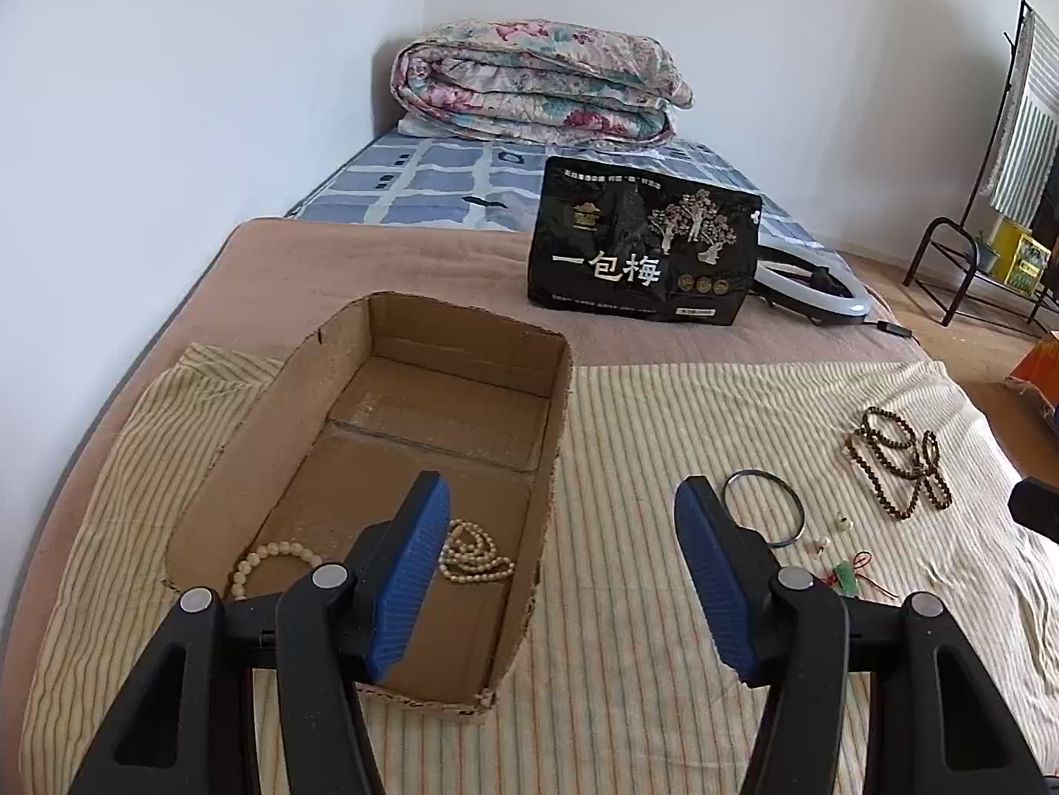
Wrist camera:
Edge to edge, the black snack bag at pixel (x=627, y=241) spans 14.8 cm.
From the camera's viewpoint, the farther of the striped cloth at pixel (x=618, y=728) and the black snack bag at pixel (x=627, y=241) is the black snack bag.
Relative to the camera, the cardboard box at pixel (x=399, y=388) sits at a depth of 34.7 cm.
